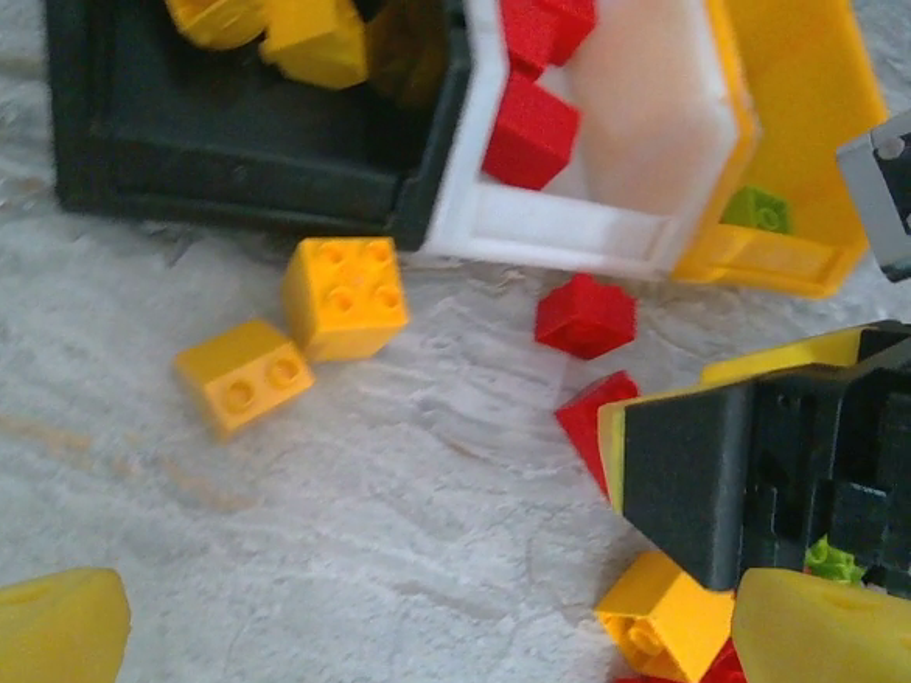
How far forward of the tool tip is the yellow brick at (667, 623), along the tool axis? Tell me briefly.
Still 9.4 cm.
How far forward of the tool tip is the lime green lego at (753, 209), along the tool axis? Tell me briefly.
Still 26.6 cm.
How far forward of the tool tip is the yellow-orange lego at (342, 291), along the tool axis? Tell me briefly.
Still 11.8 cm.
How far forward of the tool tip is the black bin at (345, 170), along the tool axis? Tell me briefly.
Still 14.5 cm.
How far laterally do the gripper fingers have to travel to be aligned with the black bin at (345, 170)? Answer in a sentence.
That's 2.8 cm left.
need to line up on the lime green lego at (753, 209), how much each way
Answer in a sentence.
Move 17.5 cm right and 1.1 cm up to align with the lime green lego at (753, 209).
